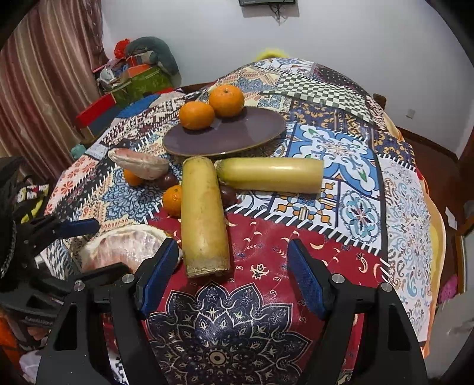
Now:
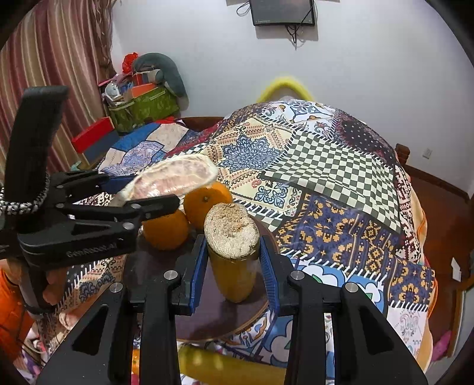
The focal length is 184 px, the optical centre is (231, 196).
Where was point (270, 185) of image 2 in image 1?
[268, 97]
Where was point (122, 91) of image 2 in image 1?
[117, 74]
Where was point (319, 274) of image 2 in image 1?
[313, 129]
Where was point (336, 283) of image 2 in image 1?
[328, 135]
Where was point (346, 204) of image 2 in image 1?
[325, 104]
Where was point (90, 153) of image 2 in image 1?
[94, 126]
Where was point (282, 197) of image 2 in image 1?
[278, 102]
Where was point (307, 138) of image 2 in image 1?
[291, 77]
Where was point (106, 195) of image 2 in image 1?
[132, 123]
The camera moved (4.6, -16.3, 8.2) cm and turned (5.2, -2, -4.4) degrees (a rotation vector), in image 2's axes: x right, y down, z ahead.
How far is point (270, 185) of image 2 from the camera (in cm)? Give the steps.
Same point in image 1: (268, 97)
Lens distortion: too large to triangulate
Depth ≈ 29.4 cm
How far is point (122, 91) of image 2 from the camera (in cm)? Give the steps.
Same point in image 1: (117, 74)
Lens distortion: too large to triangulate
Depth ≈ 127.2 cm
